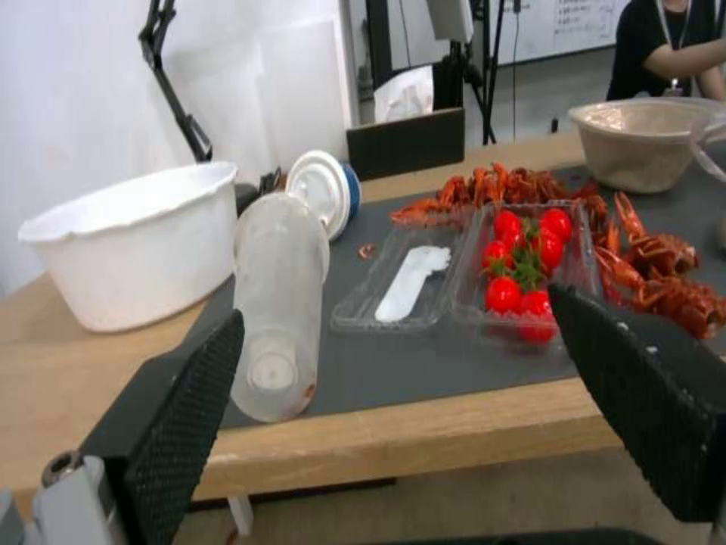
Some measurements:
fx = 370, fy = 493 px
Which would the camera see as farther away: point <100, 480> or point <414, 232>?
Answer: point <414, 232>
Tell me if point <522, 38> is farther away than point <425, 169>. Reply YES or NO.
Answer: YES
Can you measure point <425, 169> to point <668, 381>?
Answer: 0.710 m
